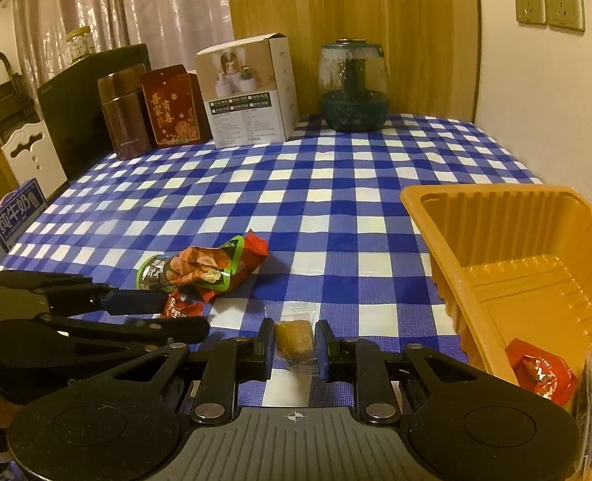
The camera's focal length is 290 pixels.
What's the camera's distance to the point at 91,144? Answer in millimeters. 715 millimeters
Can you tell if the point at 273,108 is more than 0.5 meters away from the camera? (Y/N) N
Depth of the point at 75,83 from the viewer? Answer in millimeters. 577 millimeters
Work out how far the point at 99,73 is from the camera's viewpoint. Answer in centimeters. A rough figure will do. 59 centimeters
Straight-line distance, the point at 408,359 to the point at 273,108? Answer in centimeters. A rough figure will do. 44 centimeters
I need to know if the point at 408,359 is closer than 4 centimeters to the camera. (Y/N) N
